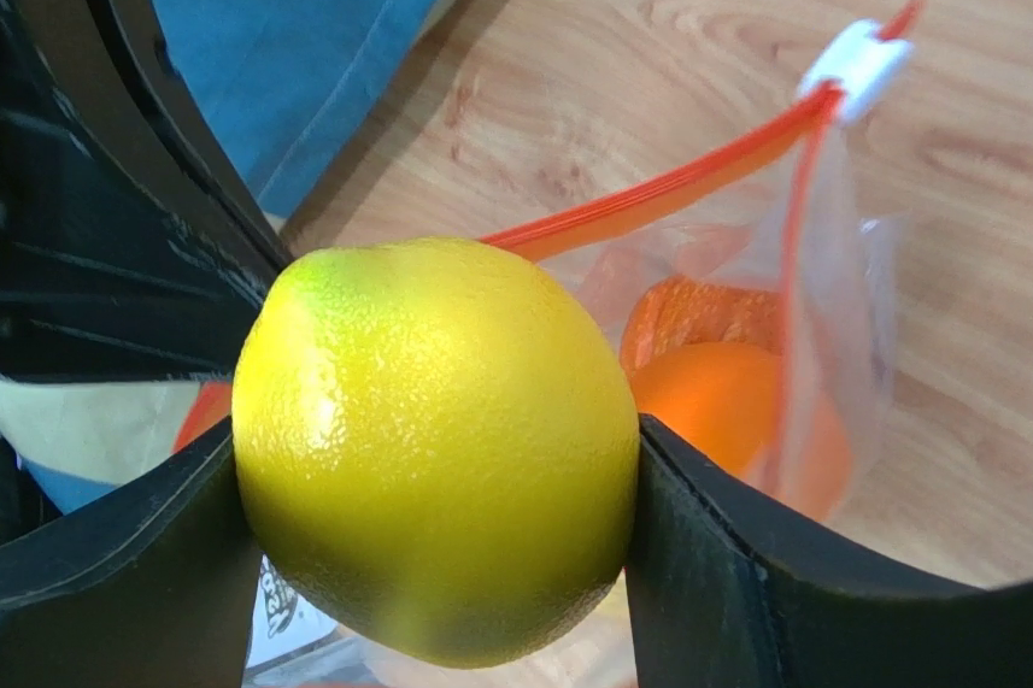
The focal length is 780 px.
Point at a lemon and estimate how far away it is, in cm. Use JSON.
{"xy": [438, 439], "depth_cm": 10.3}
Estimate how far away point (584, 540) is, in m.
0.110
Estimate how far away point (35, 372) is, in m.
0.163
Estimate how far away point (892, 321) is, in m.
0.317
